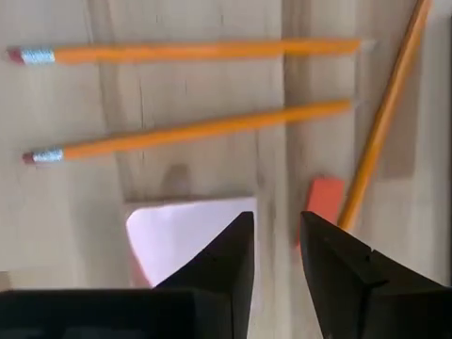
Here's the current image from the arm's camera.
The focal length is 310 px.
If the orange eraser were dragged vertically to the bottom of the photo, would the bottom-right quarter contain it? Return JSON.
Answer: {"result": "yes"}
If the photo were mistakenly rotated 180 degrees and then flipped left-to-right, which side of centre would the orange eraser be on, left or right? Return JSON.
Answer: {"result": "right"}
